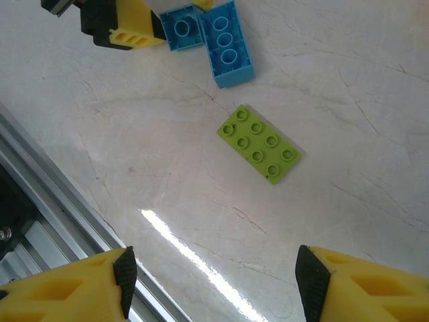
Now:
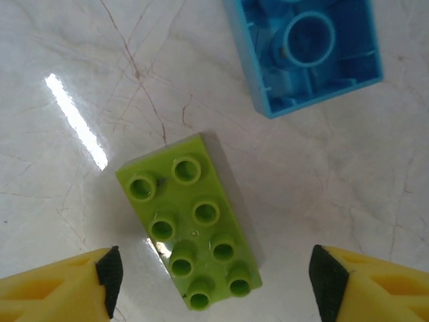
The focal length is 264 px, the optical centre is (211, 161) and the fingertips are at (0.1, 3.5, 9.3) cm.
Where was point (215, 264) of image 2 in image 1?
[272, 149]
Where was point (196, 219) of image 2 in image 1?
[253, 131]
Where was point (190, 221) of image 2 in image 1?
[251, 133]
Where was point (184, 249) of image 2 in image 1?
[255, 147]
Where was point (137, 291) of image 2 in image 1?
[247, 195]
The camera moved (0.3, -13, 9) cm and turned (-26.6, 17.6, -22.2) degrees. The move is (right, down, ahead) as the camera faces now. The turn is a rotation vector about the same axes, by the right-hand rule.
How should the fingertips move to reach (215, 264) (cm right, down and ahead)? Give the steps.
In image 1: (272, 149)
Lens distortion: small
With the camera's turn undone = (272, 149) rotated by (26.6, -17.6, 22.2) degrees = (218, 30)
Parallax in y = 30 - 264 = -234 px
Pixels from centre = 30 - 161 = -131 px
Depth = (focal length * move down - pixels from centre * move ahead) / parallax = (264 * (-13) - (-131) * 9) / (-234) = (-3432 - (-1179)) / (-234) = -2253 / (-234) = 9.6 cm
Right of the camera = (x - centre x) * depth / focal length = (215 - 211) * 9.6 / 264 = 0.1 cm
Down from the camera = (y - centre y) * depth / focal length = (264 - 161) * 9.6 / 264 = 3.7 cm
Offset = (right, down, depth) - fingertips = (0.1, 3.7, 9.6) - (0.1, 3.5, 9.3) = (0.0, 0.2, 0.3) cm
Between the fingers? yes
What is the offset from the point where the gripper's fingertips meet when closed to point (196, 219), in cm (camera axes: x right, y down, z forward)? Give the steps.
In image 1: (253, 131)
Lens distortion: small
With the camera's turn undone = (253, 131) rotated by (26.6, -17.6, 22.2) degrees = (208, -2)
Parallax in y = -2 - 219 = -221 px
Pixels from centre = -2 - 161 = -163 px
Depth = (focal length * move down - pixels from centre * move ahead) / parallax = (264 * (-13) - (-163) * 9) / (-221) = (-3432 - (-1467)) / (-221) = -1965 / (-221) = 8.9 cm
Right of the camera = (x - centre x) * depth / focal length = (196 - 211) * 8.9 / 264 = -0.5 cm
Down from the camera = (y - centre y) * depth / focal length = (219 - 161) * 8.9 / 264 = 2.0 cm
Offset = (right, down, depth) - fingertips = (-0.5, 2.0, 8.9) - (0.1, 3.5, 9.3) = (-0.6, -1.5, -0.4) cm
Between the fingers? maybe
